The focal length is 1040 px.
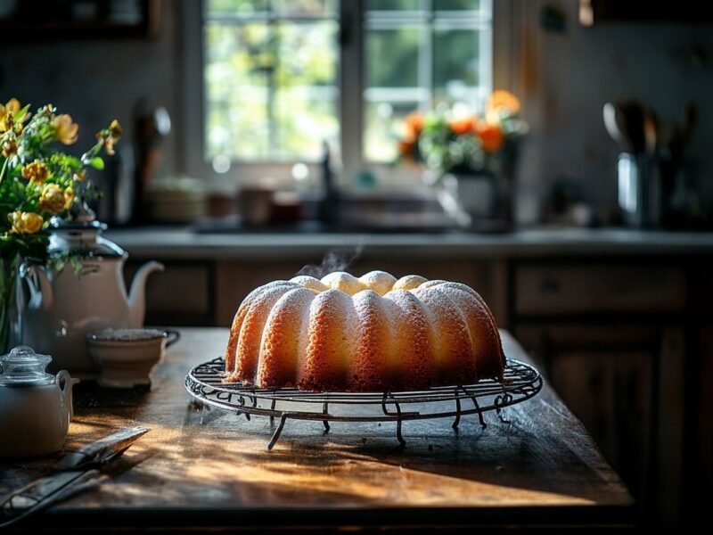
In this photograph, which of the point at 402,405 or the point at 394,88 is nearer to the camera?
the point at 402,405

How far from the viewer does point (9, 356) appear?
1185 millimetres

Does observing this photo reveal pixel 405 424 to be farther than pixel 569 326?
No

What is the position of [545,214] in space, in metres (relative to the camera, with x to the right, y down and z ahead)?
(0.65, -0.18, 3.54)

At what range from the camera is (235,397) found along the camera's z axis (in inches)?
54.9

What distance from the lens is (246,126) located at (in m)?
3.54

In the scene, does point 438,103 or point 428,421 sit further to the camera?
point 438,103

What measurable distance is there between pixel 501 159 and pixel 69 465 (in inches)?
96.4

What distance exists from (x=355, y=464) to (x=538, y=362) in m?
1.79

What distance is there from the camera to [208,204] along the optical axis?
11.4ft

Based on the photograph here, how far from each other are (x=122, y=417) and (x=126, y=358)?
161 mm

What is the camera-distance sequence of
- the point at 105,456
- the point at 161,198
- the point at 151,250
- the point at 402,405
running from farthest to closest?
the point at 161,198, the point at 151,250, the point at 402,405, the point at 105,456

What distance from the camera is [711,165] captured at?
11.6 ft

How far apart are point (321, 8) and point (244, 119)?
1.49 ft

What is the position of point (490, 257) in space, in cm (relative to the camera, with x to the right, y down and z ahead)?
(37, -3, 288)

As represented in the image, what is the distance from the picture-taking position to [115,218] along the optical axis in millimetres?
3234

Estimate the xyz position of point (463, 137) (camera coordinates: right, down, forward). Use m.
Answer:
(0.34, -0.41, 3.29)

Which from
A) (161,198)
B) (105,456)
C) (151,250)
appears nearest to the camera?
(105,456)

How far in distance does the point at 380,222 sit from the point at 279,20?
77 cm

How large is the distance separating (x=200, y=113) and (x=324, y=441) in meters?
2.48

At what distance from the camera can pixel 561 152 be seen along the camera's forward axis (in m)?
3.54

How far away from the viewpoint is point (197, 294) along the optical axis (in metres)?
2.87

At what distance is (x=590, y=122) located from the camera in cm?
353
